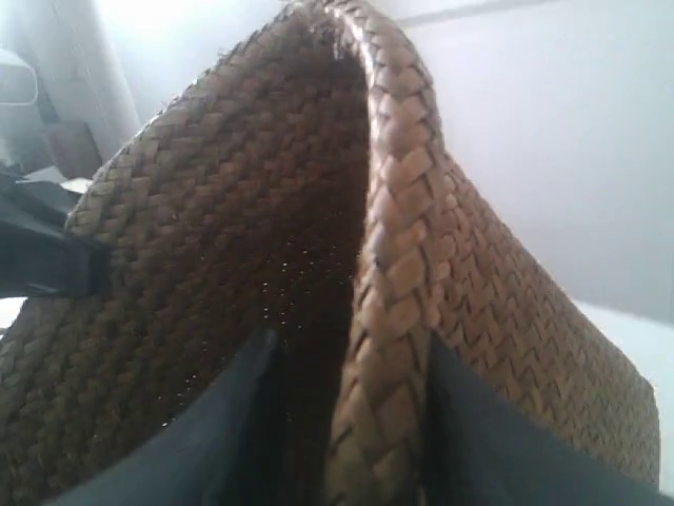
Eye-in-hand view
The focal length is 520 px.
I need to know which of pixel x=649, y=45 and pixel x=491, y=483 is farther from the camera.

pixel x=649, y=45

the depth at pixel x=654, y=121? Spell it out.

six hundred twenty-two millimetres

Estimate the camera's range to pixel x=512, y=74. Spell it out.

seven hundred twenty-two millimetres

Find the depth of pixel x=538, y=77. Spell it out.

six hundred ninety-nine millimetres

distance pixel x=649, y=45 and pixel x=538, y=77
Spell it out.

one hundred thirty-one millimetres

